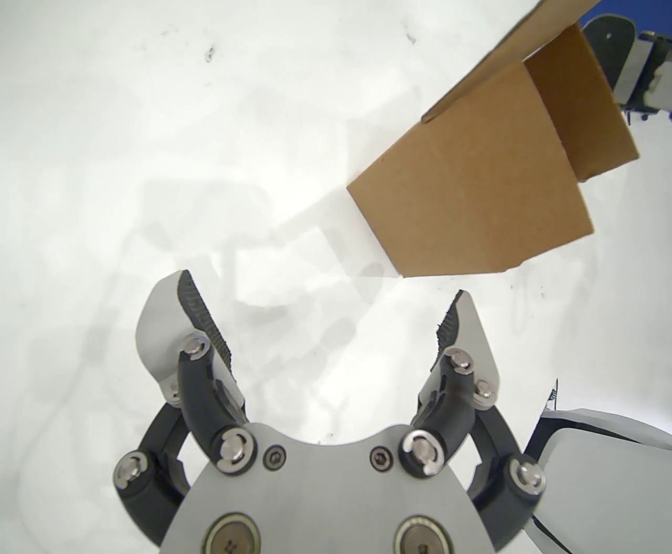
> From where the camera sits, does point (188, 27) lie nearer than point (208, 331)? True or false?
false
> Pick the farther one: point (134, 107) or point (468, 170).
The farther one is point (134, 107).
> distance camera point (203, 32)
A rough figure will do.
Point (203, 32) sits about 140mm away.
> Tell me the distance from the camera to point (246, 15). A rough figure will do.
About 148mm from the camera.
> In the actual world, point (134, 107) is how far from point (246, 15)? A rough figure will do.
Around 94mm.
